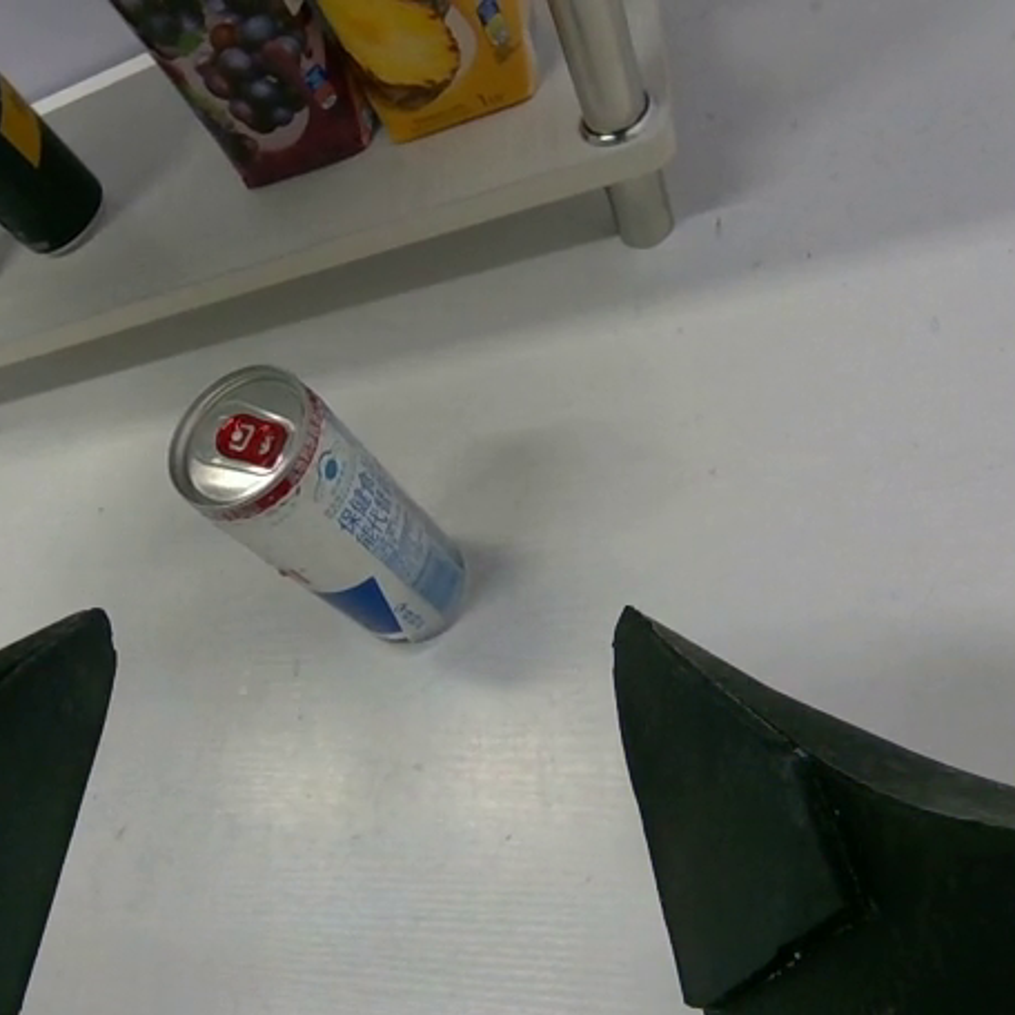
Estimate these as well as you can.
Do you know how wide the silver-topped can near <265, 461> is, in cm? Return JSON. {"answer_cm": 5}
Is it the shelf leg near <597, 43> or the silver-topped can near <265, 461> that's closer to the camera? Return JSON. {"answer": "silver-topped can"}
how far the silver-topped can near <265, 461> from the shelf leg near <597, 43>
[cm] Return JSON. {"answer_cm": 20}
